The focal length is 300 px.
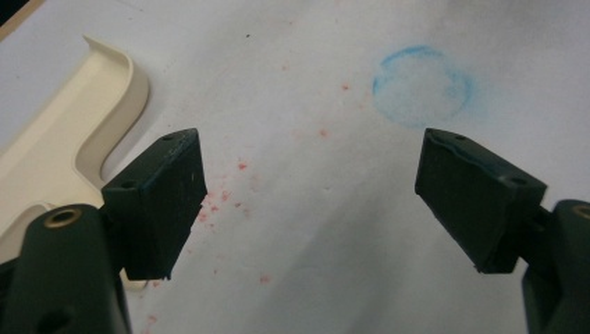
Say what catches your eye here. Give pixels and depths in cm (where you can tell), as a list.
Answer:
- cream plastic dustpan (63, 149): 20.7 cm
- blue ring stain (422, 86)

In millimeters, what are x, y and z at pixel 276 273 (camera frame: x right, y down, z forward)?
(-8, 46, 132)

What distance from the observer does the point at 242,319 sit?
0.419ft

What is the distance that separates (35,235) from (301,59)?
15.2 centimetres

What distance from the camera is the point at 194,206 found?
10.0cm

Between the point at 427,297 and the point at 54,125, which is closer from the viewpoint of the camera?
the point at 427,297

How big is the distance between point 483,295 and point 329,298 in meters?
0.056

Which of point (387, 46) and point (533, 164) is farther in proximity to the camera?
point (387, 46)

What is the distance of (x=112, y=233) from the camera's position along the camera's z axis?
7.2 cm

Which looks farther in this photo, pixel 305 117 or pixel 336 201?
pixel 305 117

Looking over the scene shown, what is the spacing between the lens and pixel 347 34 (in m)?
0.177

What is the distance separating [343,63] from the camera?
16.9cm

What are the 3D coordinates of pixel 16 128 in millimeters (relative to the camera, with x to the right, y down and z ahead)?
(-220, -30, 236)

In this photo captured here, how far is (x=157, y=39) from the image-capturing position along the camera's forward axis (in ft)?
0.757

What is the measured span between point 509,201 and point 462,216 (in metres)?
0.016

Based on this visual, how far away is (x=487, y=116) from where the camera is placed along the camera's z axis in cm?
13.4

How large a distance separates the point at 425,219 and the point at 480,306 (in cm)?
3.6

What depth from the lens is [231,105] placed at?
18.0cm
